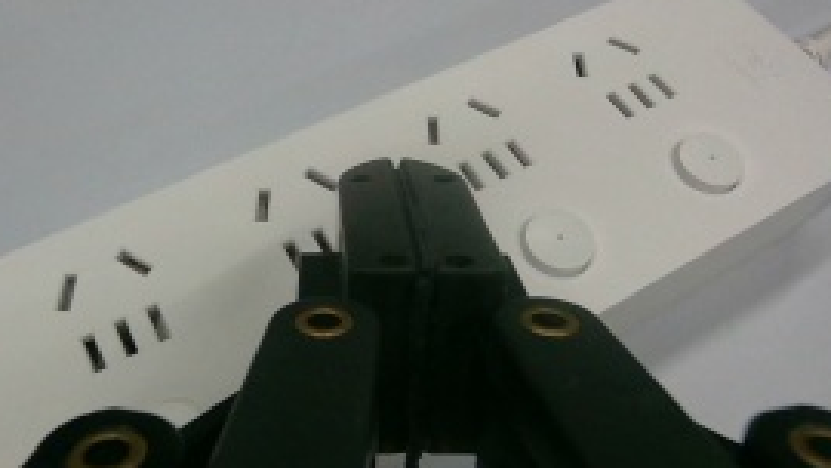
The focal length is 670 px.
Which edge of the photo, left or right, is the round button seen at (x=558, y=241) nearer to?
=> Right
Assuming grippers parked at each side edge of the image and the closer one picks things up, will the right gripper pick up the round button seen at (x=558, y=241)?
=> Yes
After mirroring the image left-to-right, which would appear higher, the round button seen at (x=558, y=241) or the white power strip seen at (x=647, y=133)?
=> The white power strip
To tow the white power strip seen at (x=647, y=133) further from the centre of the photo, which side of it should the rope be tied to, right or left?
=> Right
